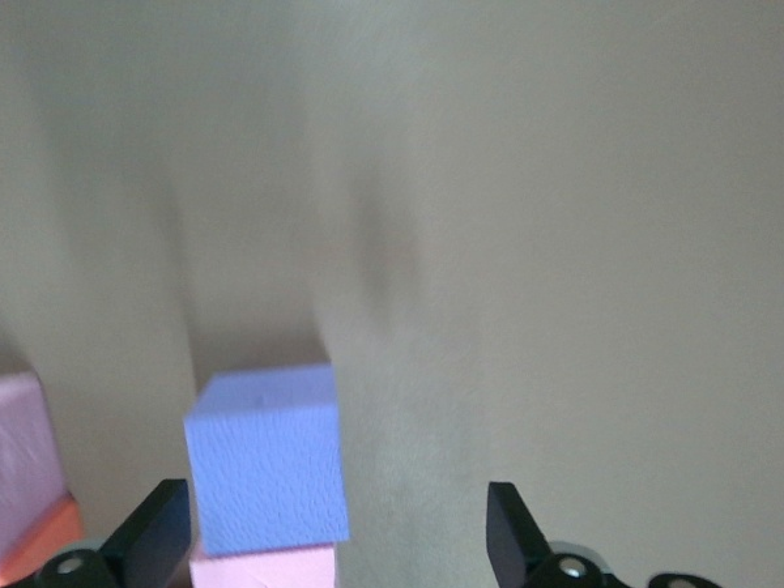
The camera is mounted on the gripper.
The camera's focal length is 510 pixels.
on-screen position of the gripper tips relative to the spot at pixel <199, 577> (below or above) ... above
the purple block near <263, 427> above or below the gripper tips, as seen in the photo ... above
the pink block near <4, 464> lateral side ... left
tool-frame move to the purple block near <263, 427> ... left 3.0 centimeters, up 1.9 centimeters, forward 2.9 centimeters
